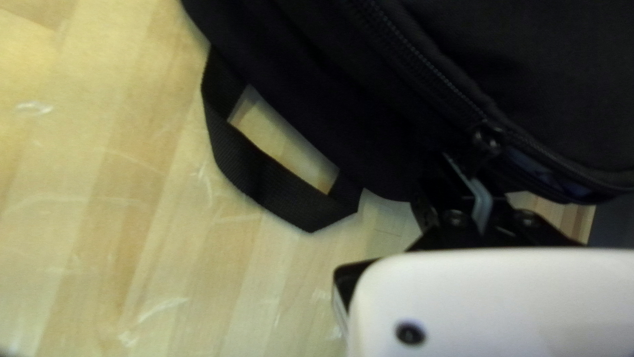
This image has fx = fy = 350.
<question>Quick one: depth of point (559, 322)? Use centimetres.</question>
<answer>6.5 centimetres</answer>
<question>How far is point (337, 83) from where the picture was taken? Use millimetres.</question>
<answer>193 millimetres</answer>
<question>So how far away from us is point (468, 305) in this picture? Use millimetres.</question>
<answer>73 millimetres</answer>
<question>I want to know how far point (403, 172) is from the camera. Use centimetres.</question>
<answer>21.7 centimetres</answer>
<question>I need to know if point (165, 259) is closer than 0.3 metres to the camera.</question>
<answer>yes</answer>
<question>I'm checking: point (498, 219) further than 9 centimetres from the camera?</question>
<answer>yes</answer>
